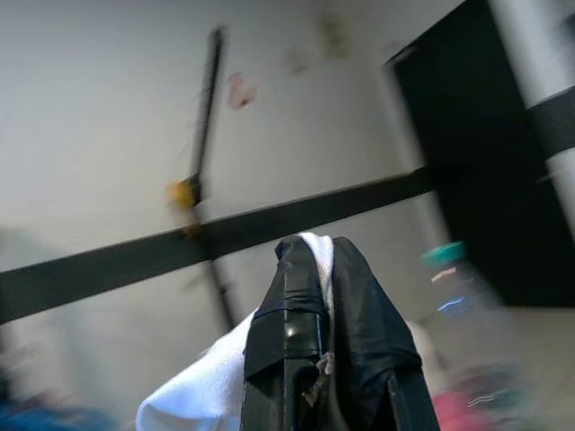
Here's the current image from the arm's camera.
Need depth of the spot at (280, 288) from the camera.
7.8 cm
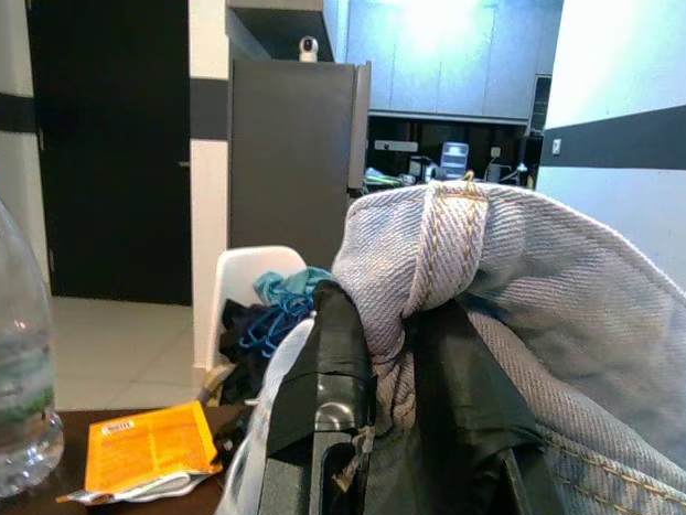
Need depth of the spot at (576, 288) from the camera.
9.1 cm
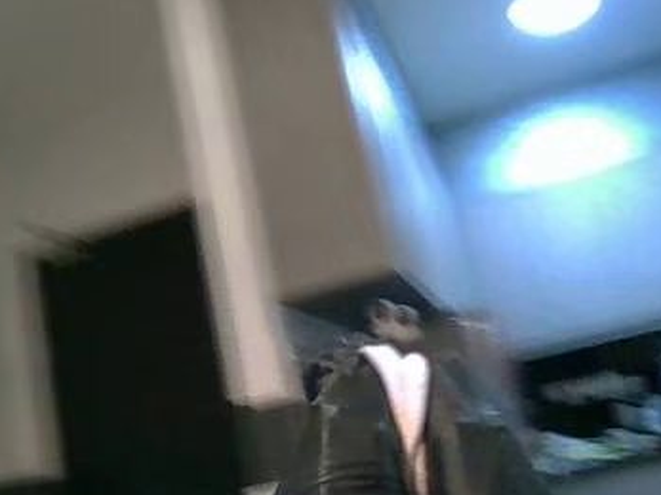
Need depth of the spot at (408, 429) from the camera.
9.0 cm
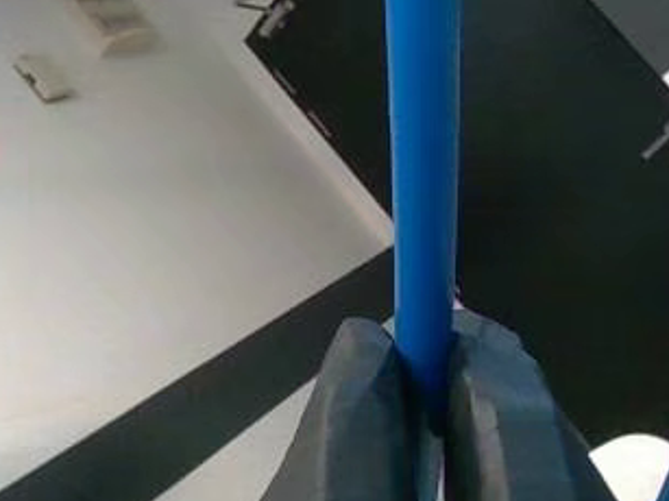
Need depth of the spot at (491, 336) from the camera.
9.4 cm
